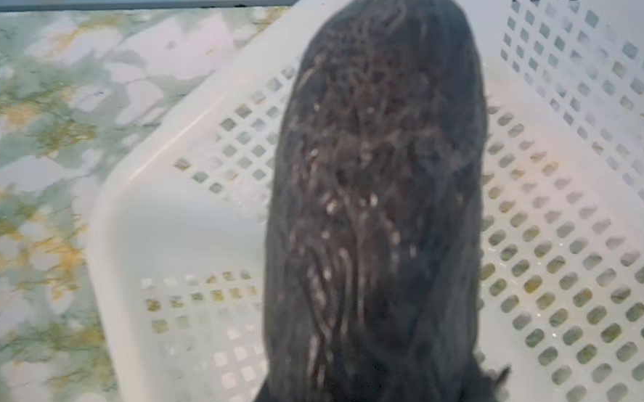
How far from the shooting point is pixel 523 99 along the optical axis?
0.283 meters

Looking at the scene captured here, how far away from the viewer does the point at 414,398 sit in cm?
7.3

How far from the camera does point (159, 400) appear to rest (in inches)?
8.79

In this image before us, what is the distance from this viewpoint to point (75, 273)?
381mm

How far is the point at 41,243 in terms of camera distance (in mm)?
399

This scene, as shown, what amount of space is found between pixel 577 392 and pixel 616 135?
0.123 meters

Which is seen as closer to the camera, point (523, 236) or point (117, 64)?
point (523, 236)

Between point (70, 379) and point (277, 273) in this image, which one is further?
point (70, 379)

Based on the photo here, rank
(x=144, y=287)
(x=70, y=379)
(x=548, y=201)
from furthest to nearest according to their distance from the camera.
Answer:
1. (x=70, y=379)
2. (x=548, y=201)
3. (x=144, y=287)

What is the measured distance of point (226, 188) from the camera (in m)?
0.292

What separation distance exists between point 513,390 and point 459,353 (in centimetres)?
21.6

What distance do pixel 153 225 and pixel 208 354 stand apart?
0.066 meters

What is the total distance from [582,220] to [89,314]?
326 millimetres

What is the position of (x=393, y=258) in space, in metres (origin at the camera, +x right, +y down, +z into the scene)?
(0.010, 0.007, 0.071)

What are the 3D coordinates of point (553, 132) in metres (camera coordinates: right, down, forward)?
(0.137, -0.038, 0.277)

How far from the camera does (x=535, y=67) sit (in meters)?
0.261

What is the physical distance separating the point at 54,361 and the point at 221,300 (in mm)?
161

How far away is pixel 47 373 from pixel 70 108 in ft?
0.624

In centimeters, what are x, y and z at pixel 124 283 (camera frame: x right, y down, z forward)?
(-9.1, 3.3, 24.5)

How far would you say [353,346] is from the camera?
2.85 inches

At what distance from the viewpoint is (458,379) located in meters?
0.078

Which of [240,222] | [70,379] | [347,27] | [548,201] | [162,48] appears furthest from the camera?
[162,48]

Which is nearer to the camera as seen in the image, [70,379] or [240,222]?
[240,222]
